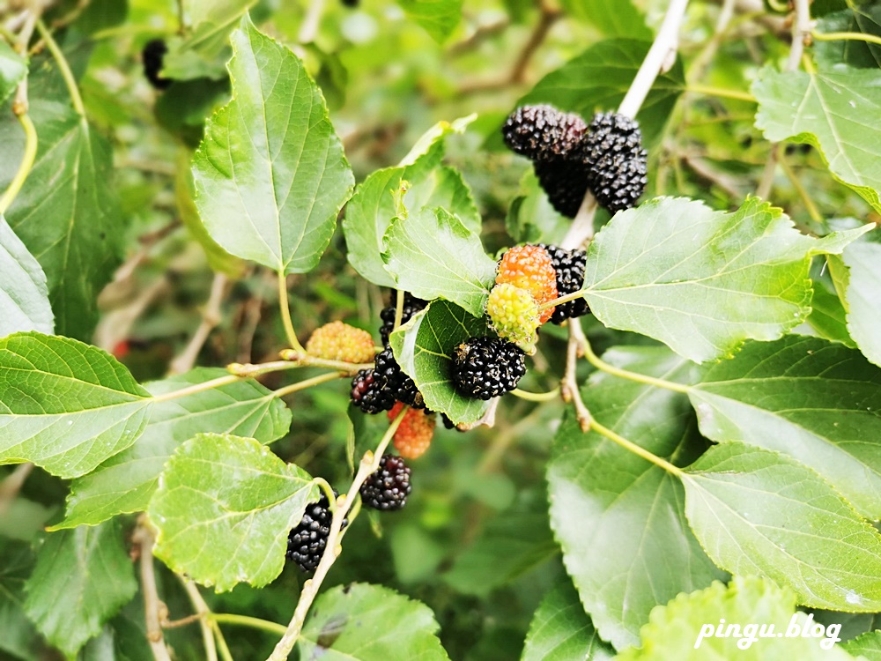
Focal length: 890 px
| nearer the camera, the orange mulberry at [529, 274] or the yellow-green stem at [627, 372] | the orange mulberry |
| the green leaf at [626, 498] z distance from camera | 21.5 cm |
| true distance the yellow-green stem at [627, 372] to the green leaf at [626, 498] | 3.1 cm |
